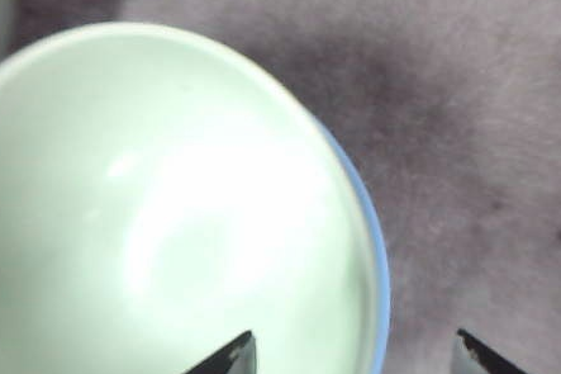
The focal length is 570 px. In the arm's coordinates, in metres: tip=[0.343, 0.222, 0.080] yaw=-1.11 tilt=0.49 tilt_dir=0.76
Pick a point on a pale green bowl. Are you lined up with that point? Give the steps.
Pale green bowl: pixel (150, 206)
Going straight down, the gripper lands at: (356, 344)
Gap right in the image ≈ -0.081 m
Gap up in the image ≈ 0.041 m
Image right, in the arm's axes = (cos(yaw), sin(yaw)) = (cos(-1.11), sin(-1.11)) = (0.445, -0.896)
Image up, in the arm's axes = (-sin(yaw), cos(yaw)) = (0.896, 0.445)
Move = gap right × image right + gap up × image up = -0.081 × (0.445, -0.896) + 0.041 × (0.896, 0.445) = (0.001, 0.091) m
Goal = tip + move = (0.343, 0.222) + (0.001, 0.091) = (0.344, 0.313) m
Distance to move = √(0.001² + 0.091²) = 0.091 m
Lined up (within 0.02 m)? 0.091 ≥ 0.02, so no
